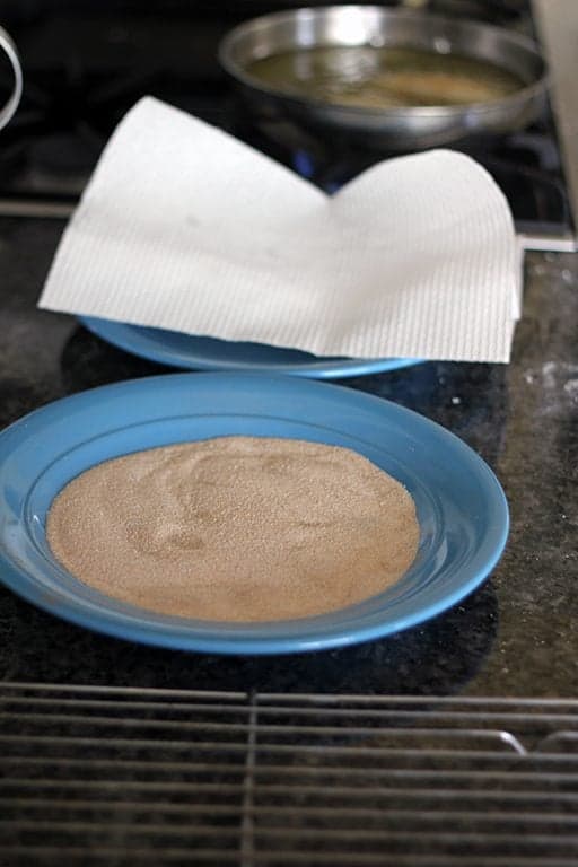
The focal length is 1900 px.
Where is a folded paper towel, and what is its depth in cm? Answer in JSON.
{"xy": [289, 246], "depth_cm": 122.2}
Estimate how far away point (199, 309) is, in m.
1.132
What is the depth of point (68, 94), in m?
1.542
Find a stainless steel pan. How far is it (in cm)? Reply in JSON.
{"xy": [386, 35], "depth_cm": 157.8}
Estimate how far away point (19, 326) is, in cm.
116.1
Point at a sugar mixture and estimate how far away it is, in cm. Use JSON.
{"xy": [237, 528], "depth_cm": 91.6}
